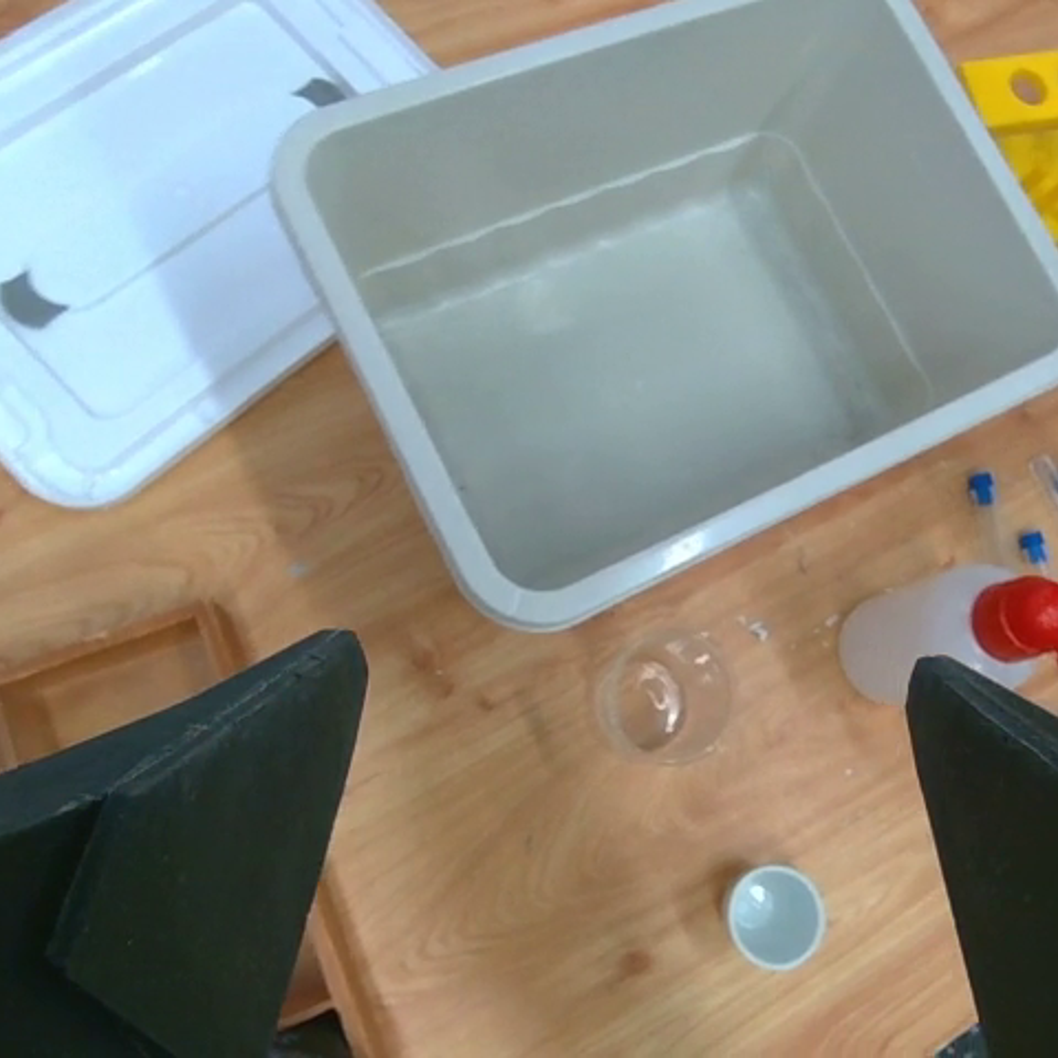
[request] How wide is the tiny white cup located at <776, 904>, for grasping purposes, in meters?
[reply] 0.045 m
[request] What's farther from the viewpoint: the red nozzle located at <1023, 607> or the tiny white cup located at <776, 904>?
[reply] the tiny white cup
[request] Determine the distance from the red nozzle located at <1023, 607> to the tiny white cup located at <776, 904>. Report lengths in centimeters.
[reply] 18.3 cm
